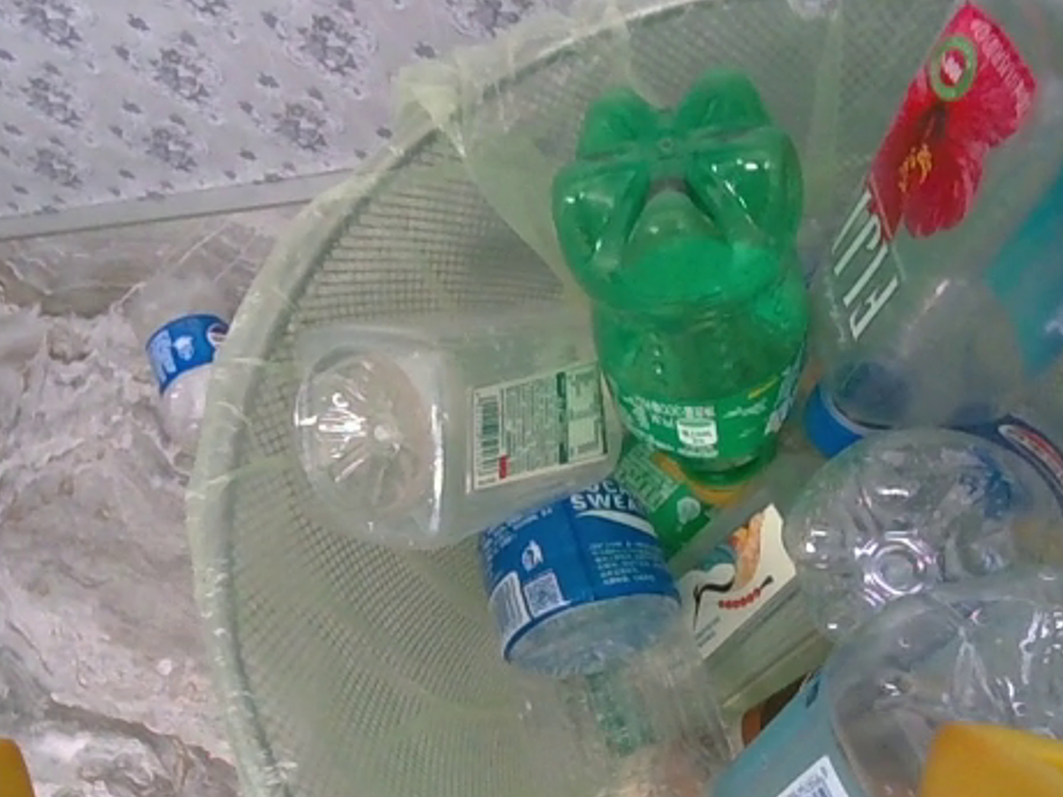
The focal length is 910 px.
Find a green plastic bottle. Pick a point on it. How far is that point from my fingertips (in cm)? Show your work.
Where the fingertips would meet: at (477, 776), depth ~ 9.3 cm
Green plastic bottle: at (678, 204), depth ~ 20.6 cm
Forward = object depth - fingertip depth = 20.6 - 9.3 = 11.3 cm
Right of the fingertips ~ 4.7 cm
Down from the fingertips ~ -8.8 cm
Distance = sqrt(forward**2 + right**2 + down**2) = sqrt(11.3**2 + 4.7**2 + (-8.8)**2) = 15.1 cm
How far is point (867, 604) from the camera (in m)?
0.226
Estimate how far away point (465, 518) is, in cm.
22.9
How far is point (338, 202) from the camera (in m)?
0.250
